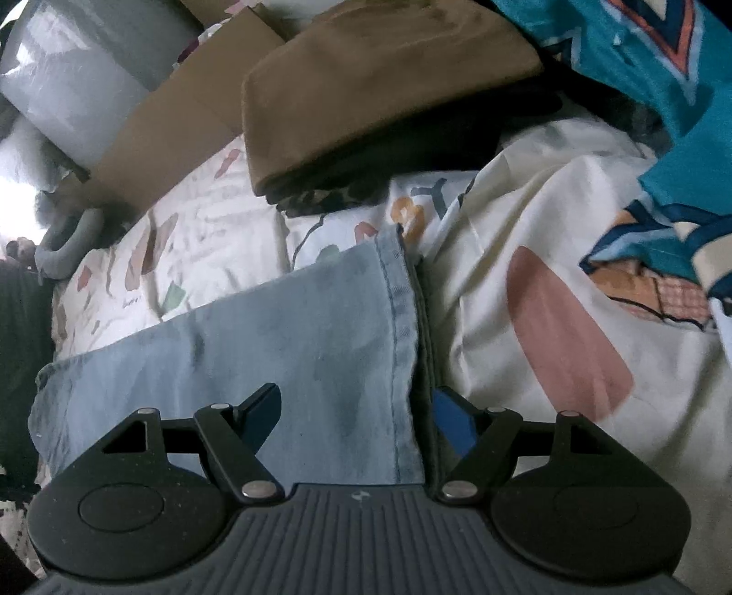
**is the hem at (403, 330) further away than 6 inches from cam**
yes

**Tell me whether point (83, 404) is closer to the camera than point (361, 382).**
no

**what depth is point (648, 269) at
Report lengths in inches.**
around 4.9 inches

**For the log: distance between point (231, 258) and the hem at (403, 330)? Report lengths in inches.**
around 9.2 inches

**Point (368, 63) and point (244, 59): which is further from the camera?**
point (244, 59)

**What depth does the camera see point (618, 177) at? Report lengths in inches.**
around 5.6 inches

**How far is point (244, 59) from point (618, 177)? Report lengths in inches.**
around 23.1 inches

